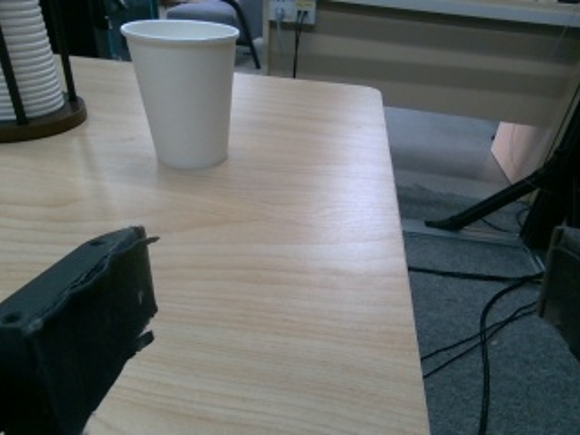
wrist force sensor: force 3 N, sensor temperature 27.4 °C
### Are the camera and the single cup at column 183, row 93 separated by more than 58cm? Answer yes or no.
No

### Distance of the surface at column 345, row 138 from the lens?
35.9cm

### How far is it from the surface at column 461, row 261 over to the single cup at column 183, row 93?
120.7cm

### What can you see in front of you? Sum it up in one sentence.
A white paper cup stands on a light wood-grain table near a stack of white, ringed items in a dark holder, with black cables on the grey carpet beyond and my dark gripper fingers at the sides.

### Distance of the surface at column 22, row 145 from the lens?
31.1cm

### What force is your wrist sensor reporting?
My wrist sensor is reporting a force of 3 N.

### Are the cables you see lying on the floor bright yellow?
No, the cables on the floor are black.

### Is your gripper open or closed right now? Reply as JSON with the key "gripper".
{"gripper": "open"}

